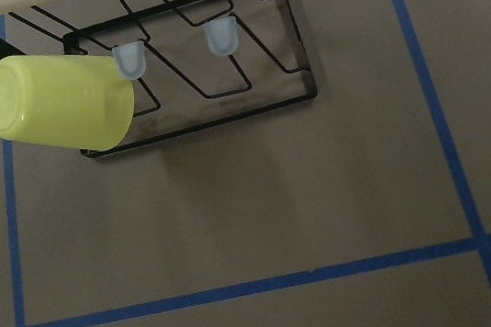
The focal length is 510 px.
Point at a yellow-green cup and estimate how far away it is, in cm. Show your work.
Position in the image: (63, 101)
Edge pixels: (59, 56), (59, 146)
Span in pixels = 146 - 56 = 90 px
Real span: about 6.4 cm
Depth = focal length * real span / span in pixels = 510 * 6.4 / 90 = 36.3 cm
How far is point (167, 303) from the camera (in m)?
0.440
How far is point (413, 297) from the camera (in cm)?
39.8
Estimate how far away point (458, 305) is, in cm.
39.0
